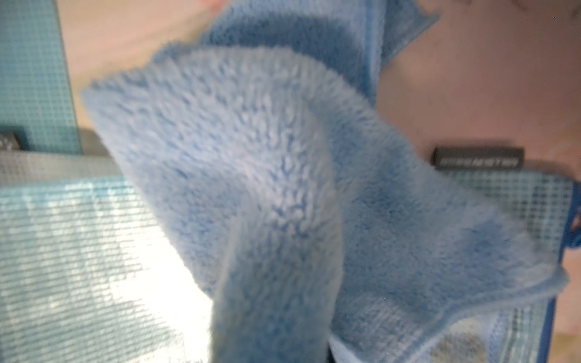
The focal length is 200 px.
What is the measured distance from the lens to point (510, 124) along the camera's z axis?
8.8 centimetres

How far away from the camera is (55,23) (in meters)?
0.095

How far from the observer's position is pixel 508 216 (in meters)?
0.095

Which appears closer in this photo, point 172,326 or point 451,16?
point 451,16

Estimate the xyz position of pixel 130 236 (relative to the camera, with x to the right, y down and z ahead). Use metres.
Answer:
(-0.075, 0.023, 0.096)

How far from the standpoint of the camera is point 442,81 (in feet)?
0.288

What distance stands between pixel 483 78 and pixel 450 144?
0.028 meters

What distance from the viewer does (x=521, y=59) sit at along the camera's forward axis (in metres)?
0.084

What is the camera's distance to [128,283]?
99 mm

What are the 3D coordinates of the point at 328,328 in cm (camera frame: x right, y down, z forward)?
(1.6, 5.8, 8.8)

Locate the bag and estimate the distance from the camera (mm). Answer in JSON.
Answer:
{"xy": [78, 251], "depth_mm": 95}

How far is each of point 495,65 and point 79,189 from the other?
19.1 cm

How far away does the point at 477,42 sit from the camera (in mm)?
84

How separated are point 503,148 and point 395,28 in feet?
0.222

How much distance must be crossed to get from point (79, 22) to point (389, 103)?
0.147m

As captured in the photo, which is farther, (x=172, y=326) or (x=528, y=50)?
(x=172, y=326)

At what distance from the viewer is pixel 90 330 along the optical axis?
10.1cm
